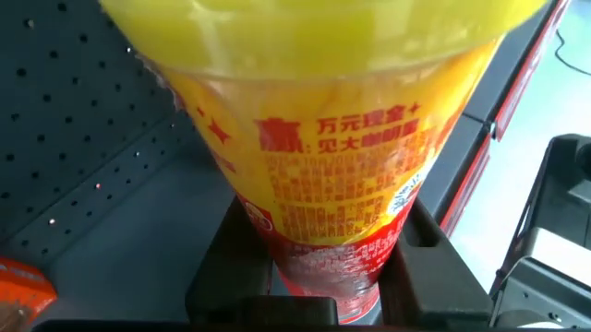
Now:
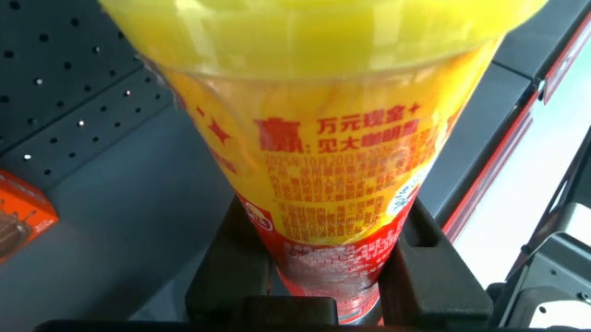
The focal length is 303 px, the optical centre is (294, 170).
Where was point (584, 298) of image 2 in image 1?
[554, 318]
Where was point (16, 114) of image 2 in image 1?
[15, 206]
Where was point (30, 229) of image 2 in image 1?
[30, 310]
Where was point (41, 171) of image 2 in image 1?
[38, 251]
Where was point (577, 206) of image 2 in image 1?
[540, 230]
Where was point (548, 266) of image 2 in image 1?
[520, 290]
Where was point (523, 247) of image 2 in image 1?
[497, 272]
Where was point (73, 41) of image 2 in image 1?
[66, 135]
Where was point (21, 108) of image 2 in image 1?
[20, 200]
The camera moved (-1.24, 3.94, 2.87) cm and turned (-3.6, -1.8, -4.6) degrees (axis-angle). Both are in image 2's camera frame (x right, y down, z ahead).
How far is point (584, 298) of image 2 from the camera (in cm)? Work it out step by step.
Same point in image 1: (554, 318)
Lens distortion: small
Corrected for the turn = (554, 318) rotated by (3.6, 1.8, 4.6) degrees = (551, 319)
Shift in x = 551 - 584 = -33 px
Pixels from centre = 551 - 294 = 257 px
Depth = (focal length * move right - pixels from centre * move ahead) / shift = (303 * (-1.24) - 257 * 2.87) / (-33) = (-375.72 - 737.59) / (-33) = -1113.31 / (-33) = 33.7 cm
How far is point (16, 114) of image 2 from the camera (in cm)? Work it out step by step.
Same point in image 1: (15, 206)
Lens distortion: small
Corrected for the turn = (15, 206) rotated by (3.6, 1.8, 4.6) degrees = (32, 165)
Shift in y = 165 - 114 = 51 px
Pixels from centre = 165 - 170 = -5 px
Depth = (focal length * move down - pixels from centre * move ahead) / shift = (303 * 3.94 - (-5) * 2.87) / 51 = (1193.82 - (-14.35)) / 51 = 1208.17 / 51 = 23.7 cm
